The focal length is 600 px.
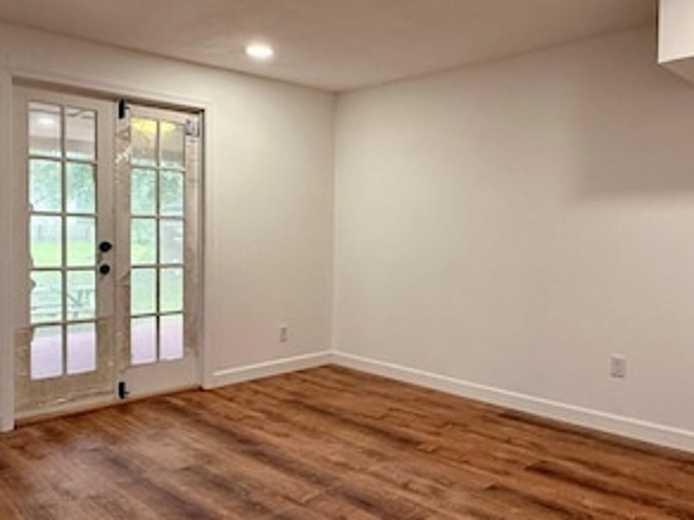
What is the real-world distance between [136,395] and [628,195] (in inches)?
136

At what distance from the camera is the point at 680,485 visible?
2.73 meters

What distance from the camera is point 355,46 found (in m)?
3.85

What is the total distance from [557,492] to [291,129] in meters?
3.40

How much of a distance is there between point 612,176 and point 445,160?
4.21ft

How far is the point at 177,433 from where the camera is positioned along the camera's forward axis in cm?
359

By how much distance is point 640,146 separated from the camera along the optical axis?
3.31 metres

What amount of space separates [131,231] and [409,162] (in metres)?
2.06

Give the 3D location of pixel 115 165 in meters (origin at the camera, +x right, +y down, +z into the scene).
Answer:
(-1.49, -0.62, 4.09)

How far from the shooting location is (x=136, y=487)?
2.85 metres

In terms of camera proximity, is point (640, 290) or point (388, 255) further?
point (388, 255)

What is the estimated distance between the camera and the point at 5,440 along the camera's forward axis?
353 centimetres

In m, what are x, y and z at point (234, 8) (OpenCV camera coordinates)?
(-0.58, -1.33, 3.25)

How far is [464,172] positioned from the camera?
426 centimetres

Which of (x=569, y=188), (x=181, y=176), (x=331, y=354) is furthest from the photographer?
(x=331, y=354)

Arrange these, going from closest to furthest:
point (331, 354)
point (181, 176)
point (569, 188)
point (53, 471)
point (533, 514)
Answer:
point (533, 514), point (53, 471), point (569, 188), point (181, 176), point (331, 354)

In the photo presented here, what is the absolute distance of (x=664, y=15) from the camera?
257 centimetres

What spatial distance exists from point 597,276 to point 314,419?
194 cm

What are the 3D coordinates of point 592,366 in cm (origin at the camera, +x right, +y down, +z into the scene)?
(151, 65, 356)

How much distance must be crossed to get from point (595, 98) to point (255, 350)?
3.06m

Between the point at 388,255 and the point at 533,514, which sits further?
the point at 388,255

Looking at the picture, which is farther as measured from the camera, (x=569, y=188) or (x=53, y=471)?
(x=569, y=188)

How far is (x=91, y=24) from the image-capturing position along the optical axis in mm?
3610
